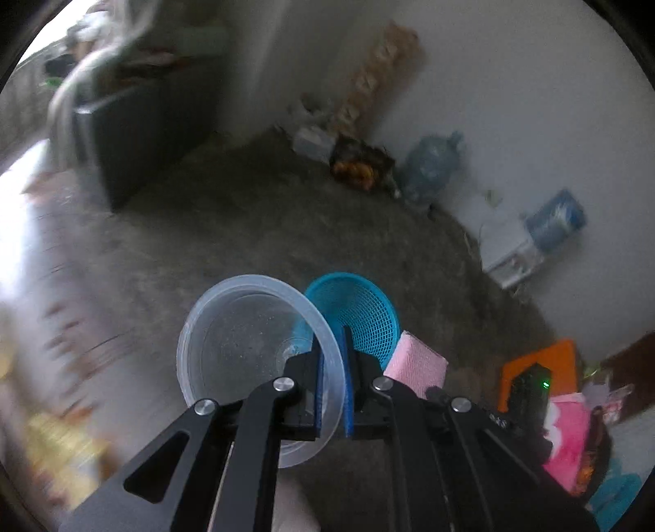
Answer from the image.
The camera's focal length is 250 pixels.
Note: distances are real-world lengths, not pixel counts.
dist the spot at pixel x=518, y=163 to the spot at pixel x=370, y=476	1.639 metres.
measured distance the spot at pixel x=290, y=165 to the spot at pixel x=261, y=129	0.272 metres.
sensor-to-spot at pixel x=370, y=476 distance	0.591 metres.
the spot at pixel x=518, y=163 depth from viewpoint	1.023 metres.
the spot at pixel x=145, y=219 camera depth	0.669 metres.
measured depth of the spot at pixel x=290, y=165	1.064 metres.
